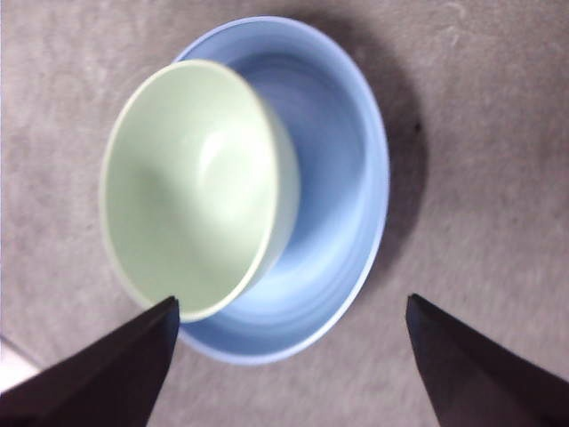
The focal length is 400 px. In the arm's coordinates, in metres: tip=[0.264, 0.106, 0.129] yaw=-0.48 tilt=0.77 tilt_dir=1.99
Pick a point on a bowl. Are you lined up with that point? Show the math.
Bowl: at (198, 205)
Where the gripper would land, going straight down: (413, 284)
Error right in the picture ~ -0.146 m
Error up in the picture ~ 0.045 m
Picture right, in the arm's axes = (cos(yaw), sin(yaw)) = (cos(-0.48), sin(-0.48)) = (0.887, -0.462)
Picture up, in the arm's axes = (-sin(yaw), cos(yaw)) = (0.462, 0.887)
Move = error right * picture right + error up * picture up = -0.146 * (0.887, -0.462) + 0.045 * (0.462, 0.887) = (-0.109, 0.107) m
New position = tip + move = (0.264, 0.106) + (-0.109, 0.107) = (0.155, 0.213) m
Length of the move = sqrt((-0.109)**2 + 0.107**2) = 0.153 m
Lined up (within 0.02 m)? 0.153 >= 0.02, so no
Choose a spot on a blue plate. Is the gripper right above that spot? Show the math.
Blue plate: at (299, 70)
Where the gripper would land, going straight down: (413, 284)
Error right in the picture ~ -0.062 m
Error up in the picture ~ 0.122 m
Picture right, in the arm's axes = (cos(yaw), sin(yaw)) = (cos(-0.48), sin(-0.48)) = (0.887, -0.462)
Picture up, in the arm's axes = (-sin(yaw), cos(yaw)) = (0.462, 0.887)
Move = error right * picture right + error up * picture up = -0.062 * (0.887, -0.462) + 0.122 * (0.462, 0.887) = (0.001, 0.137) m
New position = tip + move = (0.264, 0.106) + (0.001, 0.137) = (0.265, 0.243) m
Length of the move = sqrt(0.001**2 + 0.137**2) = 0.137 m
Lined up (within 0.02 m)? 0.137 >= 0.02, so no
